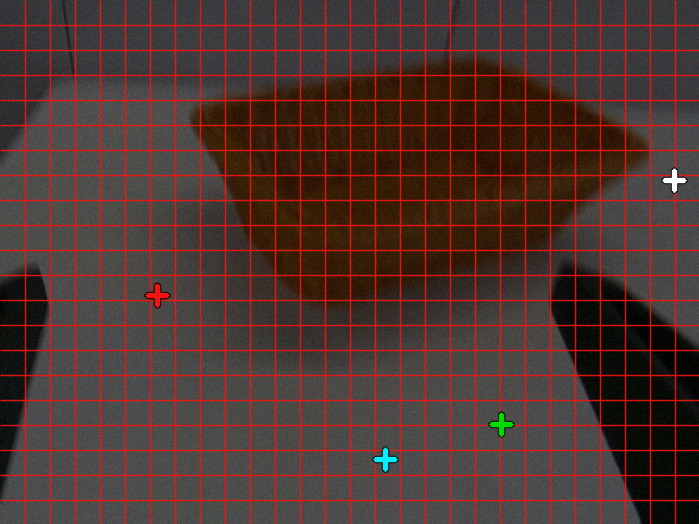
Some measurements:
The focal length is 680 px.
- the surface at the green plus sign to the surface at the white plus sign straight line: 38.1cm
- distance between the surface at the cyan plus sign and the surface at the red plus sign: 19.2cm
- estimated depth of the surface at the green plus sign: 39.9cm
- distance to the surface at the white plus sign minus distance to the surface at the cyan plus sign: 30.2cm
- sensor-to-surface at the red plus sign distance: 44.9cm
